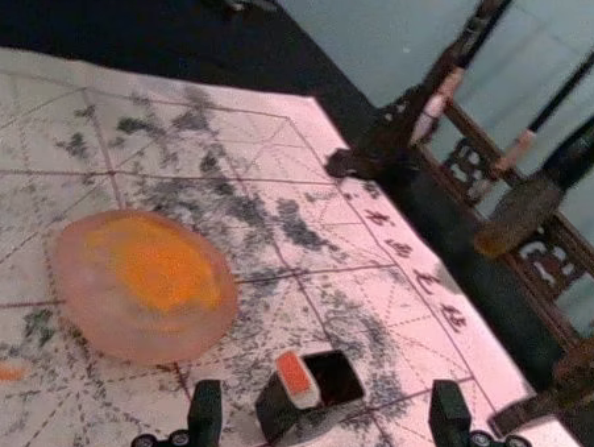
<question>Can you measure the block at <297, 380> to the surface at <32, 12>?</question>
<answer>42.0 centimetres</answer>
<question>How far does the block at <297, 380> lie from the point of view of this shot?</question>
<answer>20.8 centimetres</answer>
<question>Which is at less depth: the surface at <461, 412> or the surface at <245, 52>?</question>
<answer>the surface at <461, 412></answer>
<question>So how far away from us is the surface at <282, 343> in this picture?</question>
<answer>30.3 centimetres</answer>
<question>what is distance of the surface at <95, 381> to the camera</question>
<answer>23.9 centimetres</answer>
<question>distance camera the surface at <32, 12></question>
<answer>45.6 centimetres</answer>
